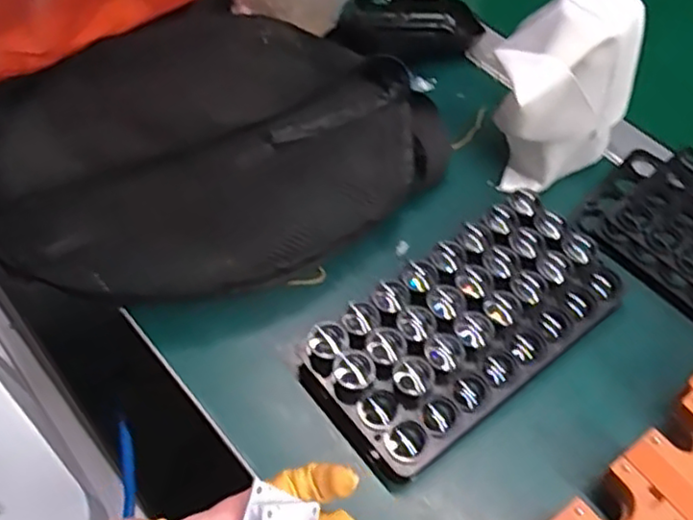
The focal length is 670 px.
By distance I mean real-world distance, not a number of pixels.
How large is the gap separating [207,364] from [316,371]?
8.0cm

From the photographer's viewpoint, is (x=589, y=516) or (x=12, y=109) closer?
(x=589, y=516)

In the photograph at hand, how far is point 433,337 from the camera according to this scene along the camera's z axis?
387 mm

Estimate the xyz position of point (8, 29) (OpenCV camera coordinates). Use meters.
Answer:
(-0.225, -0.153, 0.453)

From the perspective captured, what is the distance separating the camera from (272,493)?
29.0cm

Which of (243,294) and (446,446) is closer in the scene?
(446,446)

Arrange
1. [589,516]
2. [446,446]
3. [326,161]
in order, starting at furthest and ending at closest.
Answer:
1. [326,161]
2. [446,446]
3. [589,516]

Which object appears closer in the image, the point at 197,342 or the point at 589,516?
the point at 589,516

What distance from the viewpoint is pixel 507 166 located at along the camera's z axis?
0.50m

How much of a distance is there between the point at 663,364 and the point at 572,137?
162 mm

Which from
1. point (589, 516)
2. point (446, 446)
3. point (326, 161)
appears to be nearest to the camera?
point (589, 516)

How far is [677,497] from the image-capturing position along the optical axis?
0.34 m

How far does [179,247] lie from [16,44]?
0.18 m

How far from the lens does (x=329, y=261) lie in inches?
17.65

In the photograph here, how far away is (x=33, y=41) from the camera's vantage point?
0.46 meters

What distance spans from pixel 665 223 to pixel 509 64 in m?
0.15

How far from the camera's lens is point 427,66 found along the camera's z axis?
1.824 feet

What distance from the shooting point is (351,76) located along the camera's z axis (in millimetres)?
487

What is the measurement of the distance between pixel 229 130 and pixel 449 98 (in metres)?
0.18

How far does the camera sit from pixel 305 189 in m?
0.46

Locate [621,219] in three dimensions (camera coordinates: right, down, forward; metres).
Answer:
(0.190, -0.028, 0.464)

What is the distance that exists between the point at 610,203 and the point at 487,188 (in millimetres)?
86

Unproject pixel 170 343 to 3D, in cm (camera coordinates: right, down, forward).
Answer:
(-10.9, 5.2, 41.4)
